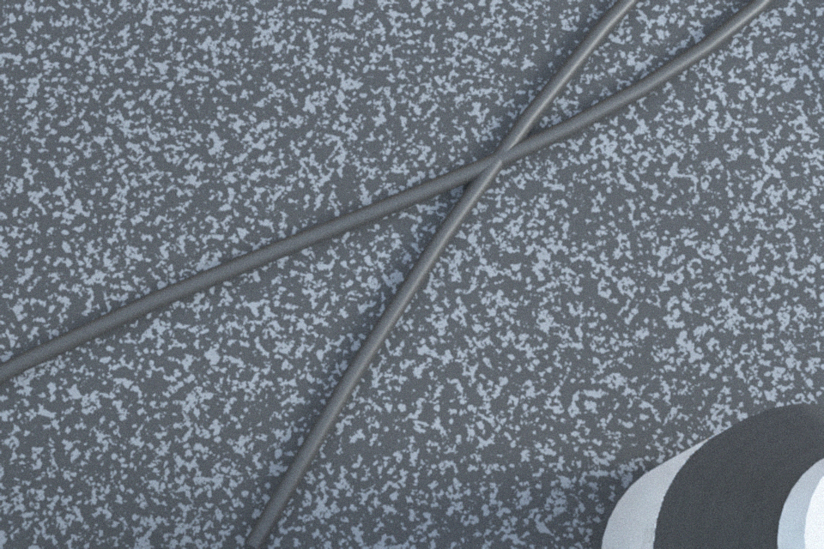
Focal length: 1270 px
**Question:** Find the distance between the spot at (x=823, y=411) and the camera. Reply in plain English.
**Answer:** In camera coordinates, the spot at (x=823, y=411) has a depth of 0.209 m.

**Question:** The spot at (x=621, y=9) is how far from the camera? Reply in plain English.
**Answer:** The image puts the spot at (x=621, y=9) at a depth of 0.328 m.

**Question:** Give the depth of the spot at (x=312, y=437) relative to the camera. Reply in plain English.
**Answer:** The camera sees the spot at (x=312, y=437) at a depth of 0.300 m.

